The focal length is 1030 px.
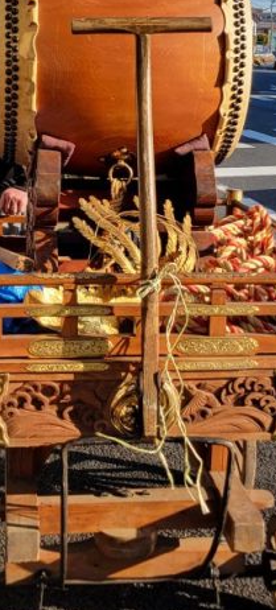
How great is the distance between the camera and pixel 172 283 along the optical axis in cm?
280

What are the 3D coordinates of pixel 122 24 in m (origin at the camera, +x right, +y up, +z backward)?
(-0.04, 0.72, -2.60)

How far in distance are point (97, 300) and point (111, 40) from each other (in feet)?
3.55

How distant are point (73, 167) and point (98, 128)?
0.26 meters

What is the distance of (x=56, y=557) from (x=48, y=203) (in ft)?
3.94

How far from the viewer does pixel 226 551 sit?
9.83ft

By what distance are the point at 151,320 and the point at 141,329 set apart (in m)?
0.04

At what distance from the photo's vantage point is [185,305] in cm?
270

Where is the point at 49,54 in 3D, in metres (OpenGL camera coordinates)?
(-0.30, 0.84, -3.42)

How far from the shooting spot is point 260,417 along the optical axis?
9.35ft

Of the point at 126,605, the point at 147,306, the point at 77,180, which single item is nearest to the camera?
the point at 147,306

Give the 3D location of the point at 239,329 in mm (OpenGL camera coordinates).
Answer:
(302, -70, -3095)

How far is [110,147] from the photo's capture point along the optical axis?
12.0 feet

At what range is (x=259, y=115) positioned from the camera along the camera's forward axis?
25.3m

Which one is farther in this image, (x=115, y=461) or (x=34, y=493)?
(x=115, y=461)

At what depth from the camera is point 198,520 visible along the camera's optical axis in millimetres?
3043

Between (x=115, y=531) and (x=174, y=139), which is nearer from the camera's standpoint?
(x=115, y=531)

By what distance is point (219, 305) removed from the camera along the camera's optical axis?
2757 mm

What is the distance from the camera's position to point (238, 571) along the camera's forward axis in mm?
3010

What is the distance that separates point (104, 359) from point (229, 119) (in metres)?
1.33

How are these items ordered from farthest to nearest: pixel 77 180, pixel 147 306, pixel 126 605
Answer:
pixel 77 180 → pixel 126 605 → pixel 147 306

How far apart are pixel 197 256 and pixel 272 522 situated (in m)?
0.87

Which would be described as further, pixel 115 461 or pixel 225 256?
pixel 115 461
